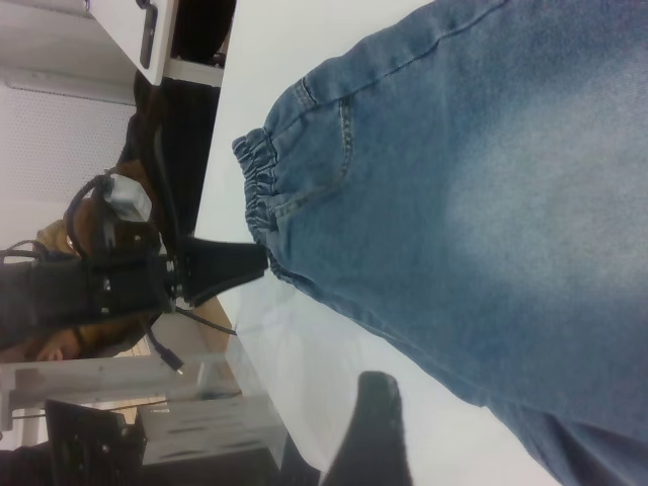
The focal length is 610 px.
which one closer to camera, pixel x=58, y=95 or pixel x=185, y=388?
(a) pixel x=185, y=388
(b) pixel x=58, y=95
(a)
How far is pixel x=505, y=86 from where the picture was taken?
(a) 369 millimetres
(b) 235 millimetres
(b)
Estimate the distance between the camera and pixel x=275, y=162.
(a) 188 millimetres
(b) 733 millimetres
(c) 95 millimetres
(d) 371 millimetres
(d)
Compute the depth of pixel x=415, y=167 in camera coordinates.
(a) 563 millimetres
(b) 285 millimetres
(c) 401 millimetres
(b)
what depth is pixel x=474, y=71 at
(a) 451 millimetres
(b) 140 millimetres
(c) 78 millimetres
(d) 251 millimetres
(d)
Checking: how far is pixel x=238, y=89 from my camera right now?
(a) 1252 millimetres
(b) 676 millimetres
(c) 2319 millimetres
(b)
